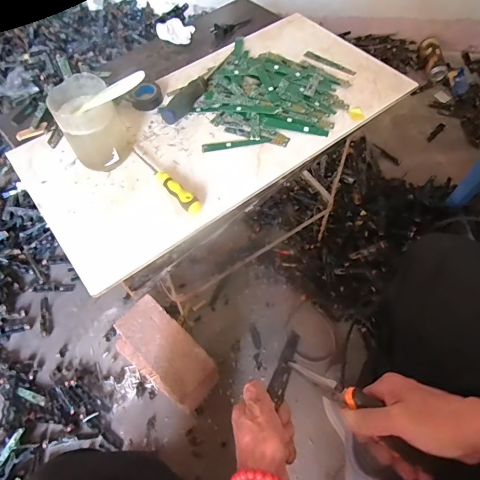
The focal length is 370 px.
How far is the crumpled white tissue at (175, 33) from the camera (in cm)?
70.8
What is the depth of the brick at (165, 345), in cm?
79.7
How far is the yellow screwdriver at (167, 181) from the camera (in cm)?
50.6
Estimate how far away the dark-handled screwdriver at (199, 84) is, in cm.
59.9
